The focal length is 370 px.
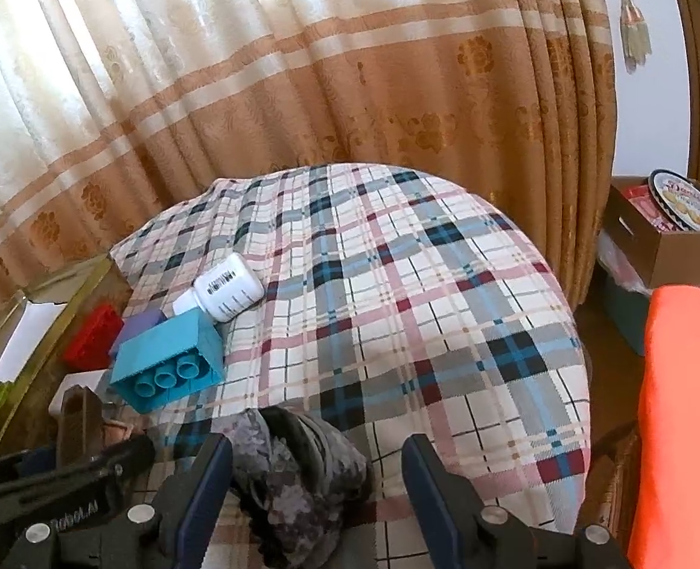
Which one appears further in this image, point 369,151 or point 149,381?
point 369,151

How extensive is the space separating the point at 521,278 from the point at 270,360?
0.144 metres

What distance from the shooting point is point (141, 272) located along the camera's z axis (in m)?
0.351

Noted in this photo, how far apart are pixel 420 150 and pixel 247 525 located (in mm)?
684

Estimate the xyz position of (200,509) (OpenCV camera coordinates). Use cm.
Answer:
(-3.6, 5.3, 7.2)

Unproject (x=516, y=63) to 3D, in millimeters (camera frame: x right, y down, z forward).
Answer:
(294, -397, 518)

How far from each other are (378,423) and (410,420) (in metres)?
0.014

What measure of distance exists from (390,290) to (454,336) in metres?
0.055

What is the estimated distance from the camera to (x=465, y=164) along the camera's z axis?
702 millimetres

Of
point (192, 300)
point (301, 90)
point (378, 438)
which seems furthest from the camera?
point (301, 90)

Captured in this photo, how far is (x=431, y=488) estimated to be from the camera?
3.20 inches

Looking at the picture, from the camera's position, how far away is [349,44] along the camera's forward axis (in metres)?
0.524

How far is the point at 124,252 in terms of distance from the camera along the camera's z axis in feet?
1.343

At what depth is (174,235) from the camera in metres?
0.390

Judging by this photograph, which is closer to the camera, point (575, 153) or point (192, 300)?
point (192, 300)

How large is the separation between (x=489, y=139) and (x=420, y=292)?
62.8 cm

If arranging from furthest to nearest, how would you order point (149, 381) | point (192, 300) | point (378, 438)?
point (192, 300) > point (149, 381) > point (378, 438)

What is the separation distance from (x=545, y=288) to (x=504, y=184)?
0.644 metres

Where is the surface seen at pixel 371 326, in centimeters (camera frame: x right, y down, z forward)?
(1.1, 2.2, 19.3)

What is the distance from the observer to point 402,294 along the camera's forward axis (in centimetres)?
20.4

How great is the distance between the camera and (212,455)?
0.092m

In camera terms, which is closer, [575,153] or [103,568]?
[103,568]

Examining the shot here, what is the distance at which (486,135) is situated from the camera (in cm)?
68.5
